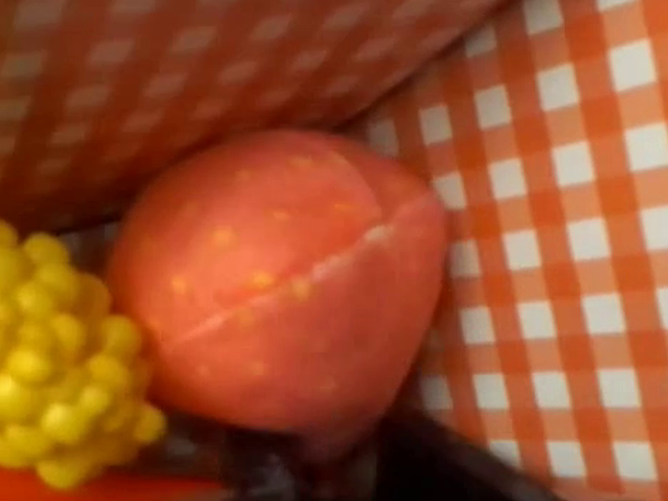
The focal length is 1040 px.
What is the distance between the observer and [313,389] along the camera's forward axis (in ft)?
0.490

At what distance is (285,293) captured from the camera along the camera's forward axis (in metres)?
0.145

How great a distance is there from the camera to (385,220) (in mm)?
153

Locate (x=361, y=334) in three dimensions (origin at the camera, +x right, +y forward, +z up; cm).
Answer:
(0.4, 15.1, -1.2)

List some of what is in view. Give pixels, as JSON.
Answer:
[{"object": "box", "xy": [212, 16]}]

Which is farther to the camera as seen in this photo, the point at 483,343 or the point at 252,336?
the point at 483,343

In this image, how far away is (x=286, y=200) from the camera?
149 millimetres

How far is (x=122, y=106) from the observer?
0.133 metres

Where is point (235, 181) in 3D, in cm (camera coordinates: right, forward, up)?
(-1.4, 15.1, 1.0)

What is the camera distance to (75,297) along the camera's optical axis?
13.9 centimetres

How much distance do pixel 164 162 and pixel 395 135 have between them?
3.9 centimetres

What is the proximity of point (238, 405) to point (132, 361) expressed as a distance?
0.017 metres

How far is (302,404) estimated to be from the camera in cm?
15.0

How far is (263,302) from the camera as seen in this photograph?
14.4cm

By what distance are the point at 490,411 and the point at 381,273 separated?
0.114 feet
